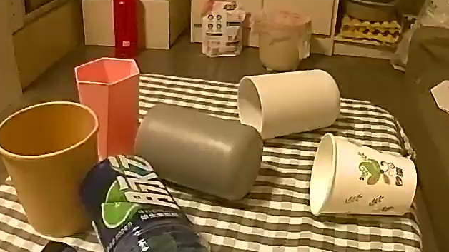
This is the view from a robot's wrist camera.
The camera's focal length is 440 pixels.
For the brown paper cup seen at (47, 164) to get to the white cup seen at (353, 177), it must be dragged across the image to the right.
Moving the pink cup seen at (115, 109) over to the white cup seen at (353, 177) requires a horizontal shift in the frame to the right.
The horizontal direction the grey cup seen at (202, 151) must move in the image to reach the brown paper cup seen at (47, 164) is left.
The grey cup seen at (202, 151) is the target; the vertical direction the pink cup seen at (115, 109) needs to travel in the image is down.
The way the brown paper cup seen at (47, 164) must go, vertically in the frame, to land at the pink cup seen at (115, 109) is up.
